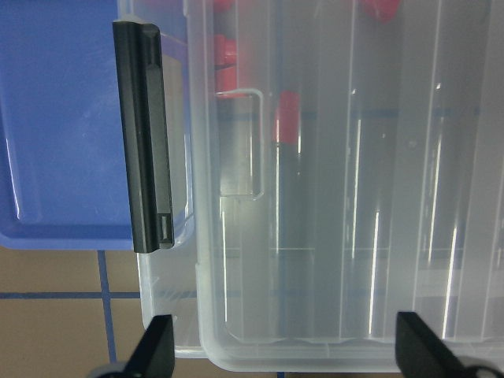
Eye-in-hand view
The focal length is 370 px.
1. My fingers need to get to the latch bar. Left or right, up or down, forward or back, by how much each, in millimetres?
To get to the latch bar: 98 millimeters left, 80 millimeters up and 134 millimeters forward.
